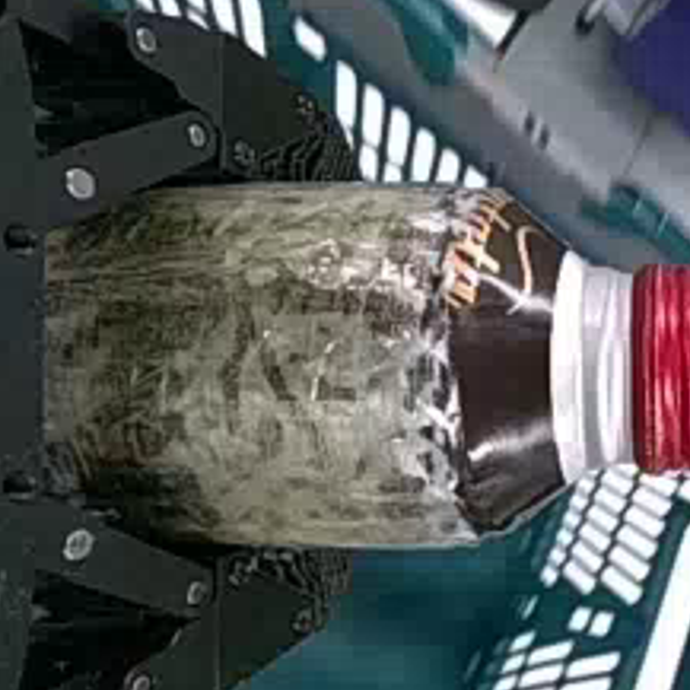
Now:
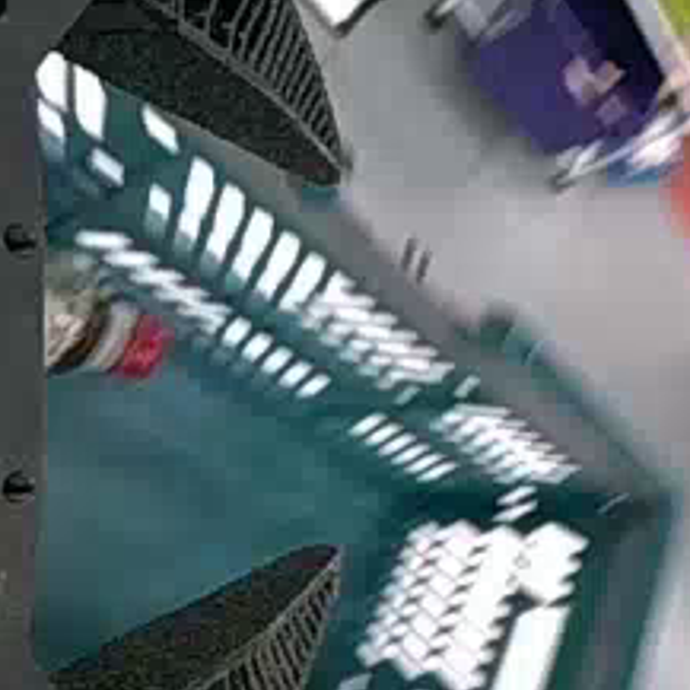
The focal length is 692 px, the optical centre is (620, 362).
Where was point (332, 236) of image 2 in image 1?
[447, 109]
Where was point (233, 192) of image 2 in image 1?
[367, 84]
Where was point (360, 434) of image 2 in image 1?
hidden
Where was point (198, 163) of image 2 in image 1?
[335, 60]
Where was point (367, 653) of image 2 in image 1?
[540, 577]
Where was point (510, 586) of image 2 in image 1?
[671, 501]
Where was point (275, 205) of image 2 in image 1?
[401, 87]
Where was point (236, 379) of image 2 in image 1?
hidden
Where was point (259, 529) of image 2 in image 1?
hidden
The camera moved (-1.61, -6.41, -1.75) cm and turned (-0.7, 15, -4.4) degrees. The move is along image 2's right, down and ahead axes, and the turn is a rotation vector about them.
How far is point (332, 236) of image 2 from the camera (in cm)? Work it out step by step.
In image 1: (447, 109)
Lens distortion: small
With the camera's turn undone = (447, 109) rotated by (0.7, -15, 4.4) degrees = (258, 51)
Parallax in y = 51 - 236 = -185 px
Pixels from centre = 51 - 362 = -311 px
Depth = (focal length · move down - pixels from centre · move ahead) / parallax = (692 · (-6.41) - (-311) · (-1.75)) / (-185) = (-4435.72 - 544.25) / (-185) = -4979.97 / (-185) = 26.9 cm
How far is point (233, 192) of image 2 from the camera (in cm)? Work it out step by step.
In image 1: (367, 84)
Lens distortion: small
With the camera's turn undone = (367, 84) rotated by (0.7, -15, 4.4) degrees = (160, 4)
Parallax in y = 4 - 192 = -188 px
Pixels from centre = 4 - 362 = -358 px
Depth = (focal length · move down - pixels from centre · move ahead) / parallax = (692 · (-6.41) - (-358) · (-1.75)) / (-188) = (-4435.72 - 626.5) / (-188) = -5062.22 / (-188) = 26.9 cm
